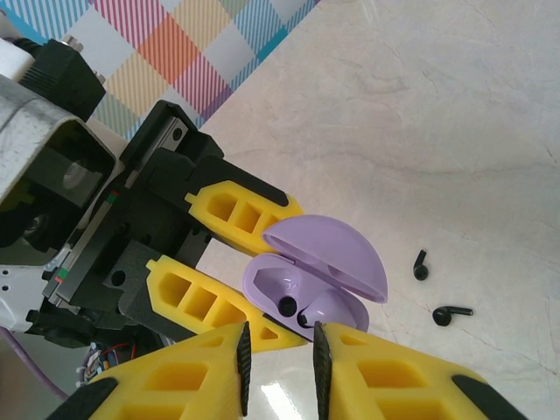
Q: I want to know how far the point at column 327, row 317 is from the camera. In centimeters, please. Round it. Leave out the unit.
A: 11
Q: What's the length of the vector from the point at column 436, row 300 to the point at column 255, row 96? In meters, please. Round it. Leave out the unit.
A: 0.47
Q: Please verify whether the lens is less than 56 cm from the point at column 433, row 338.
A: yes
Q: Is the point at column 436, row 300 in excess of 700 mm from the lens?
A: no
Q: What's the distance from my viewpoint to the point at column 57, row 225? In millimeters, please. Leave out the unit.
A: 101
